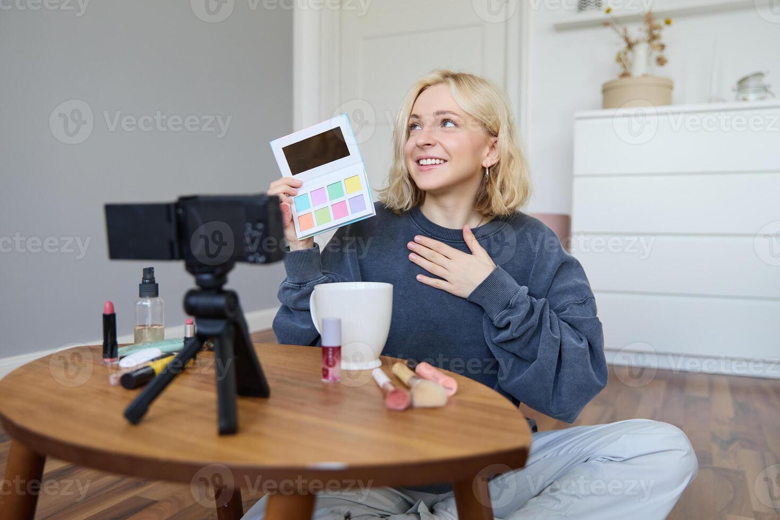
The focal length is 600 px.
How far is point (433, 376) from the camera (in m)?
0.70
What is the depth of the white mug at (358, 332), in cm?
75.9
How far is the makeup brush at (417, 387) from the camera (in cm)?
61.3
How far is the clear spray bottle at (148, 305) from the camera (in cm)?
102.2
